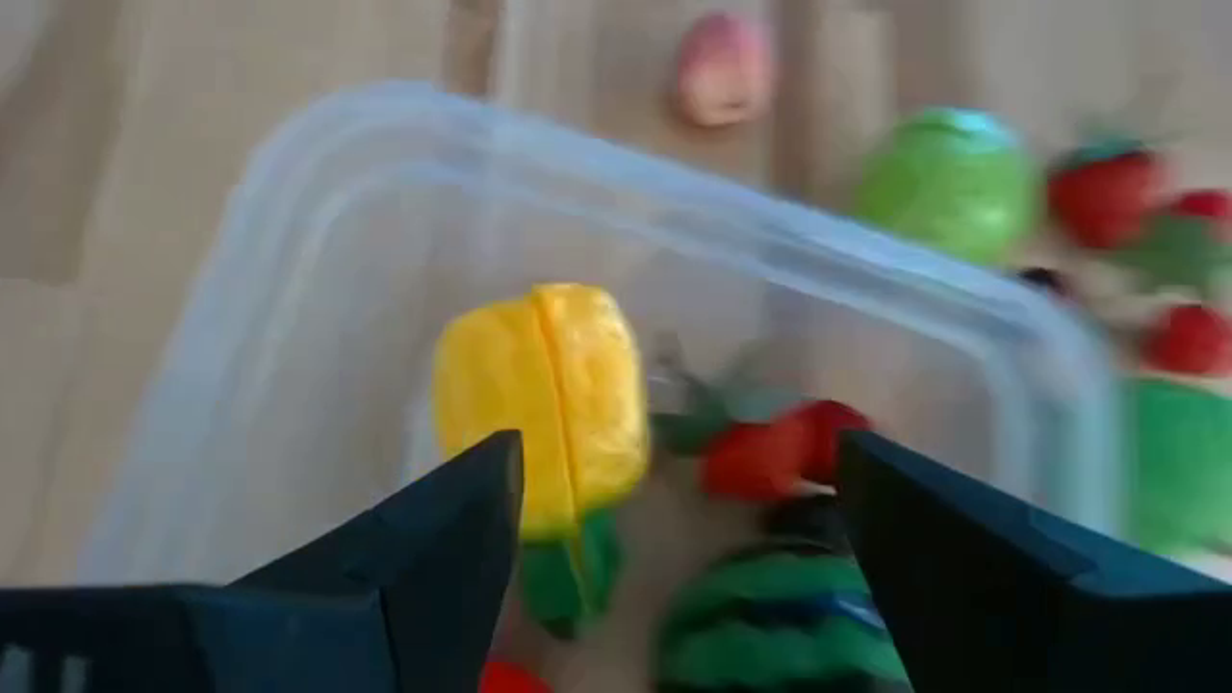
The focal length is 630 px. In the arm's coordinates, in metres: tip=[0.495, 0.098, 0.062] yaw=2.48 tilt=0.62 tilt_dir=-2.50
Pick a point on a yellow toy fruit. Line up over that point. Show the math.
Yellow toy fruit: at (545, 403)
Where the gripper would land: (648, 466)
Offset right in the picture ~ -0.023 m
Offset up in the picture ~ 0.013 m
Picture right, in the arm's axes = (cos(yaw), sin(yaw)) = (cos(2.48), sin(2.48)) = (-0.789, 0.614)
Picture up, in the arm's axes = (-sin(yaw), cos(yaw)) = (-0.614, -0.789)
Move = offset right * picture right + offset up * picture up = -0.023 * (-0.789, 0.614) + 0.013 * (-0.614, -0.789) = (0.010, -0.024) m
Goal = tip + move = (0.495, 0.098) + (0.010, -0.024) = (0.505, 0.074) m
Length of the move = sqrt(0.010**2 + (-0.024)**2) = 0.026 m
Lined up before moving (within 0.02 m)? 0.026 >= 0.02, so no
